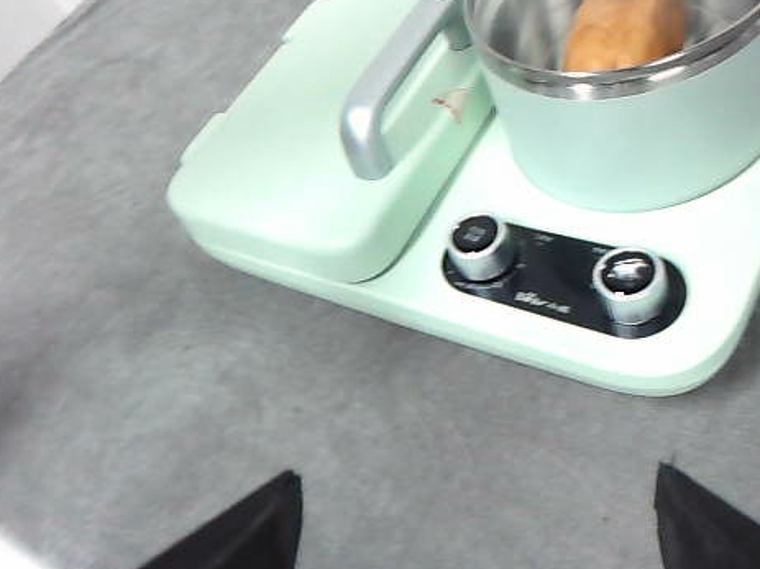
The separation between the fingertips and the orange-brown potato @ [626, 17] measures 0.293 m.
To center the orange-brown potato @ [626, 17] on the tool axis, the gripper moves 0.071 m to the right and 0.077 m up.
